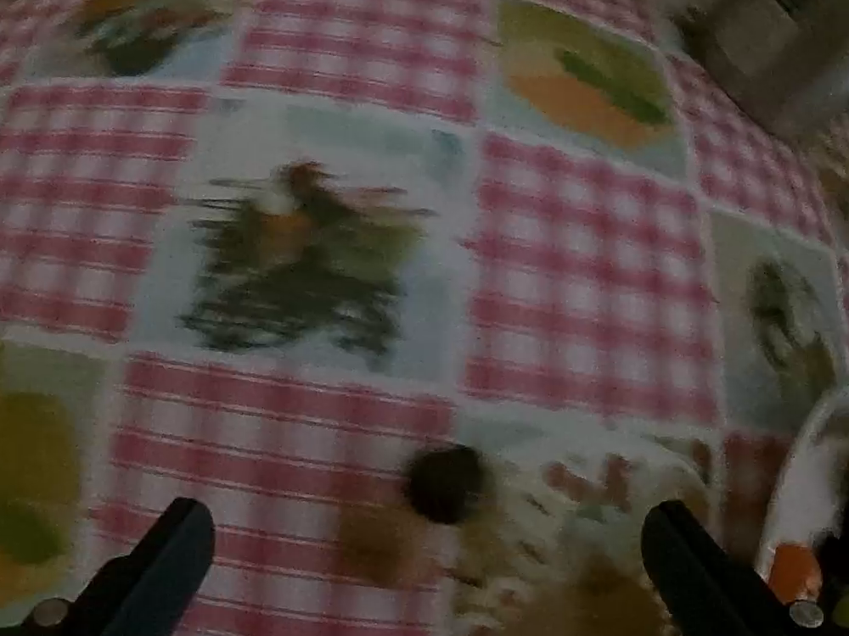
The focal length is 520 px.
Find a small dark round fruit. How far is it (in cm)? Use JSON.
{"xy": [446, 483], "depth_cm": 16.3}
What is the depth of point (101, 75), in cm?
19.9
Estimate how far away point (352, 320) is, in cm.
19.1
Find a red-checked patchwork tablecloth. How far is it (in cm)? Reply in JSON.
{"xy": [328, 33], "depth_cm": 22.7}
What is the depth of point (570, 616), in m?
0.176
